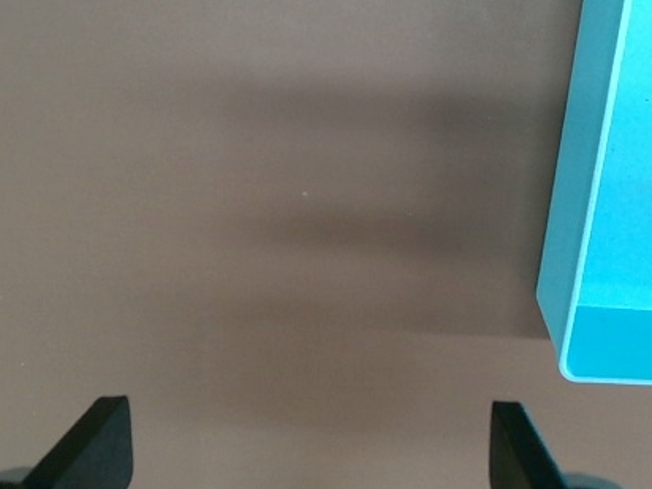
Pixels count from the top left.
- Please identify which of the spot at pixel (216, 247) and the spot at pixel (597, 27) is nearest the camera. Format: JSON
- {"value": "spot at pixel (597, 27)"}
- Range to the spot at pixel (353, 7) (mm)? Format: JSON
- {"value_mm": 442}
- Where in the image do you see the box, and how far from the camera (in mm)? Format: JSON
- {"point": [606, 128], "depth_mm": 369}
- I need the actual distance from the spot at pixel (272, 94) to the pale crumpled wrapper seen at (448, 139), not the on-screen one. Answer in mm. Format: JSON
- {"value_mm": null}
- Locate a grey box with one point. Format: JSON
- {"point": null}
